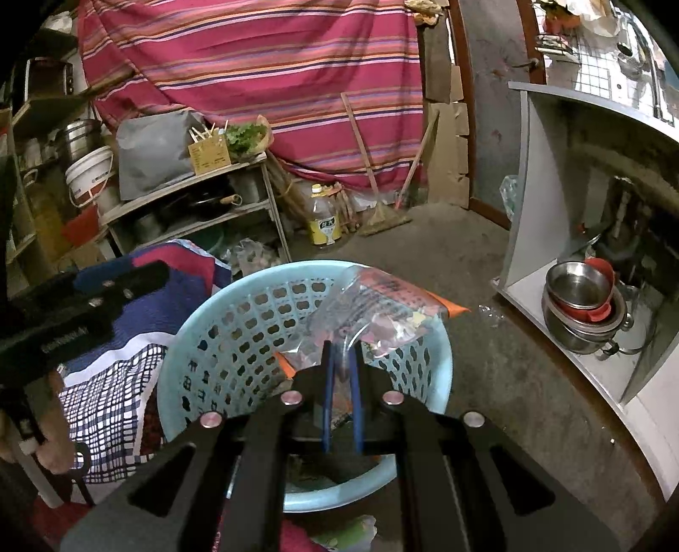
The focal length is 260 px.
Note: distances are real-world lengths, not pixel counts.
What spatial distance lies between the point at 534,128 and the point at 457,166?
1.09 m

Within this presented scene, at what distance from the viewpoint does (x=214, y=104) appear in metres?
0.98

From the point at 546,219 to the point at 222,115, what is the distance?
1445 millimetres

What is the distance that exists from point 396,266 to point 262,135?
86.3 centimetres

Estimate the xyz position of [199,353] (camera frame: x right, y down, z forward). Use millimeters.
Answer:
(-147, 80, 238)

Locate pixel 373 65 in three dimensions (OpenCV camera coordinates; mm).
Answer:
(190, -1192, 1119)

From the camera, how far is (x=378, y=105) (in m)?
1.26

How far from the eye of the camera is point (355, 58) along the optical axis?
1085 millimetres

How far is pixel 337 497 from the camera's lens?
4.10 inches

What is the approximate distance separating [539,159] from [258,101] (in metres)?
1.23

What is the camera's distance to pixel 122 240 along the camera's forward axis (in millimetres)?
852

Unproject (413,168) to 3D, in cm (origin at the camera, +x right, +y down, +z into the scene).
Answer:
(45.0, -65.9, 147.0)

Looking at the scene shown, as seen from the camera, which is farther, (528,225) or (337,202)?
(337,202)

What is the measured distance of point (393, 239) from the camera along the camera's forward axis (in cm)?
134.4

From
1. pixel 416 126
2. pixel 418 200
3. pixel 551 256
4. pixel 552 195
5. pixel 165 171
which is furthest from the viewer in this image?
pixel 418 200

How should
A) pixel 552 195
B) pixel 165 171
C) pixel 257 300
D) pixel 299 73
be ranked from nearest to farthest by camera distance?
pixel 257 300 < pixel 552 195 < pixel 165 171 < pixel 299 73

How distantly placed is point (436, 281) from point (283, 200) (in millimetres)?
810

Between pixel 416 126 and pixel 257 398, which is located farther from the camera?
pixel 416 126

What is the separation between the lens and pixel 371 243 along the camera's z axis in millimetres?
1335

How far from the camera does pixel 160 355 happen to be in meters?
0.22

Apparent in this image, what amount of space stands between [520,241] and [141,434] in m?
0.88

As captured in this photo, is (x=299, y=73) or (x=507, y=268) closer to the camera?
(x=507, y=268)

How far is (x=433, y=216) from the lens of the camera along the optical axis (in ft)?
4.95
